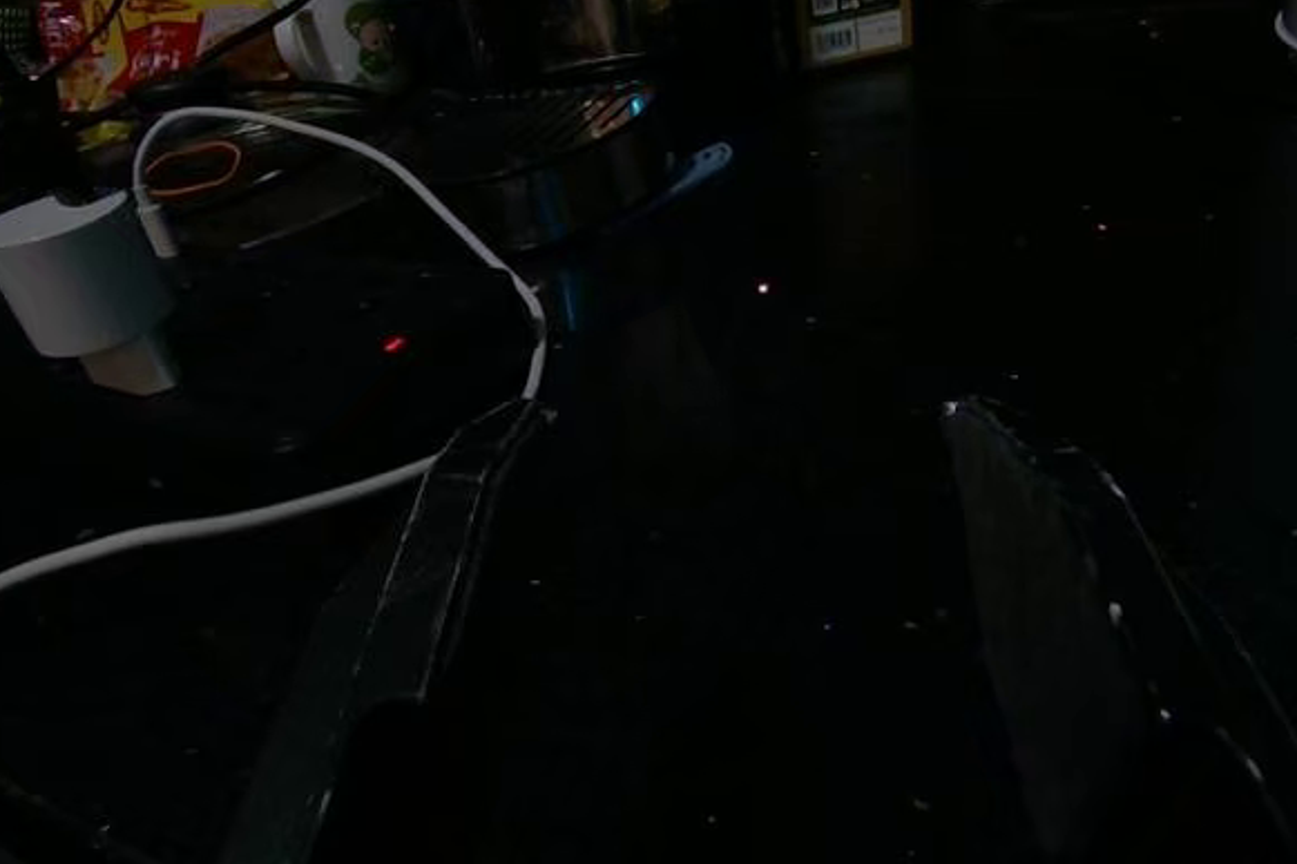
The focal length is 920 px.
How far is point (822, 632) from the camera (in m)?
0.175
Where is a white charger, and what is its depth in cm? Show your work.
Location: (72, 289)
Edge pixels: (40, 199), (128, 395)
Size in the image = √((128 - 40)² + (395 - 199)²) = 215 px
Real size ≈ 5.5 cm
Distance = focal length × real size / size in the image = 920 × 5.5 / 215 = 23.5 cm
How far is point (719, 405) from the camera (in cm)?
24.7
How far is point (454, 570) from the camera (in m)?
0.074
